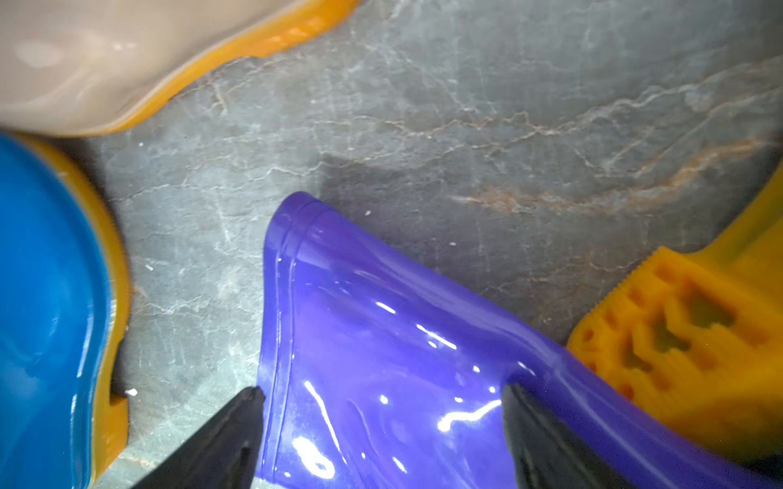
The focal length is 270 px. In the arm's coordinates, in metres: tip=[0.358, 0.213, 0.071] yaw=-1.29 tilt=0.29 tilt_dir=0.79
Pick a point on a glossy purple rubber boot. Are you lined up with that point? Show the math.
Glossy purple rubber boot: pixel (392, 355)
Going straight down, the gripper lands at: (394, 351)
Error right in the image ≈ -0.001 m
Error up in the image ≈ -0.002 m
Image right, in the arm's axes = (cos(yaw), sin(yaw)) = (cos(-1.29), sin(-1.29)) = (0.277, -0.961)
Image up, in the arm's axes = (-sin(yaw), cos(yaw)) = (0.961, 0.277)
Move = error right × image right + error up × image up = -0.001 × (0.277, -0.961) + (-0.002) × (0.961, 0.277) = (-0.002, 0.000) m
New position = tip + move = (0.358, 0.213) + (-0.002, 0.000) = (0.356, 0.213) m
Distance to move = √((-0.002)² + 0.000²) = 0.002 m
Lined up (within 0.02 m)? 0.002 < 0.02, so yes
